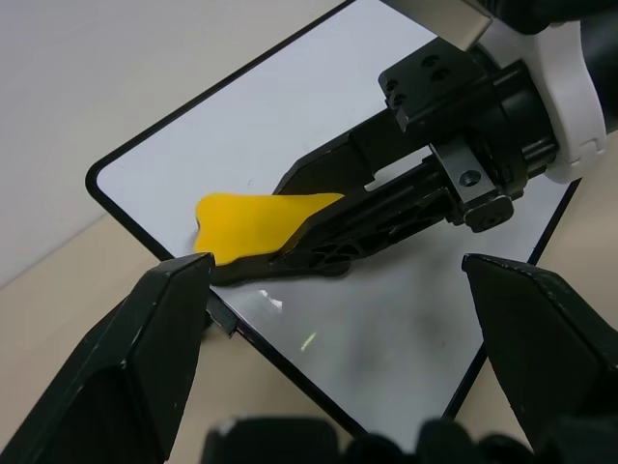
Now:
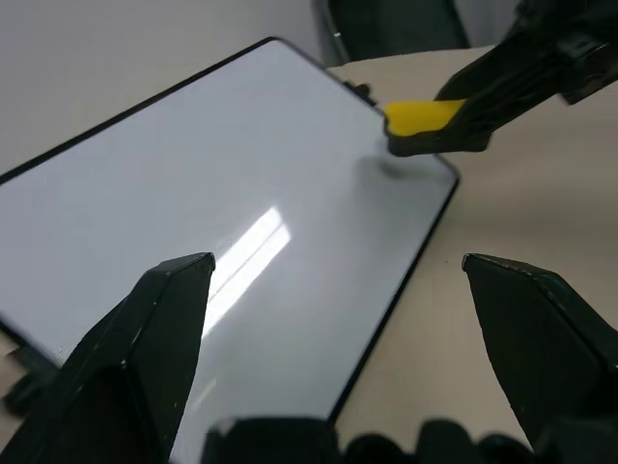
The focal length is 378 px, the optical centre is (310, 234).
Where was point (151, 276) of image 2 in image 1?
on the gripper
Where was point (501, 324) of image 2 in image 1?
on the gripper
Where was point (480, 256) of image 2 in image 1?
on the gripper
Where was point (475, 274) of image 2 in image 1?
on the gripper
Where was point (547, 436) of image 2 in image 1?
on the gripper
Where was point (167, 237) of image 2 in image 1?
hidden
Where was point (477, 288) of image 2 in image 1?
on the gripper
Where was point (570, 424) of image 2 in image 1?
on the gripper
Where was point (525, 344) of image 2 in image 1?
on the gripper
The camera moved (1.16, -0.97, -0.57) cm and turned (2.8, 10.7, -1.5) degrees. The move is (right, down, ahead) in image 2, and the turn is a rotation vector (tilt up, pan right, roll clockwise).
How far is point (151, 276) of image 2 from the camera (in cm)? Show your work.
Match in image 1: it moves with the camera, so can't triangulate
Depth ≈ 7.6 cm
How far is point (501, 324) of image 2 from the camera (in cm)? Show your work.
Match in image 1: it moves with the camera, so can't triangulate
Depth ≈ 8.6 cm
